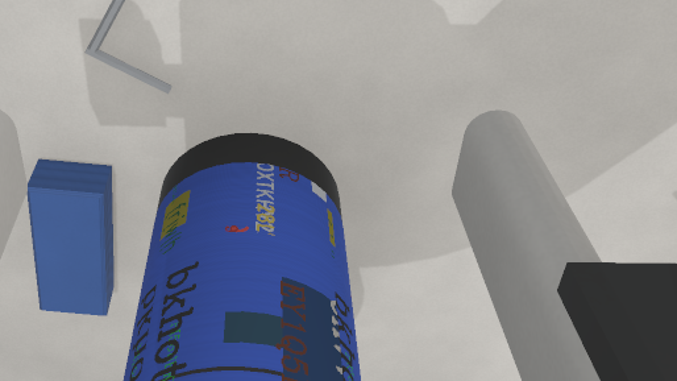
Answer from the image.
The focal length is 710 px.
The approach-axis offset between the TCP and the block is 7.5cm.
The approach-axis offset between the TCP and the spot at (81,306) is 7.6cm.
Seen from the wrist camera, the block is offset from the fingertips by 5.5cm left.
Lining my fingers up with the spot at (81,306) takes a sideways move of 5.6cm left.
